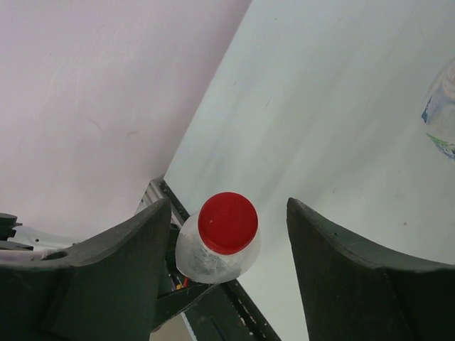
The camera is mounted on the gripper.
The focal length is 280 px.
**The red cap at column 227, row 223 — depth, in centimetres?**
15.0 centimeters.

**What is the fingertip distance to the blue-green-labelled bottle at column 442, row 106, in centimetres?**
22.7 centimeters.

